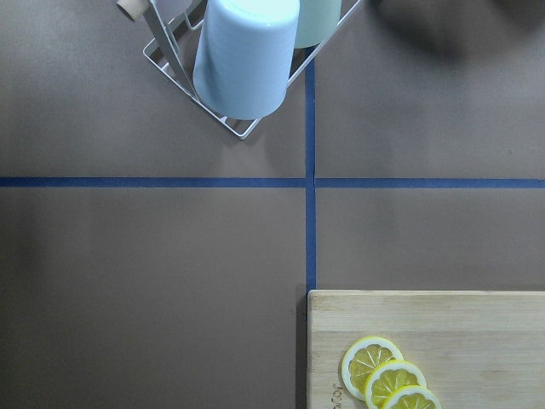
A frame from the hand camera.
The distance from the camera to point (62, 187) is 39.2 cm.
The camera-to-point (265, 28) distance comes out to 24.3 cm.
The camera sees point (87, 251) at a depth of 38.8 cm.
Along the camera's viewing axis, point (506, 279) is 39.3 cm out.
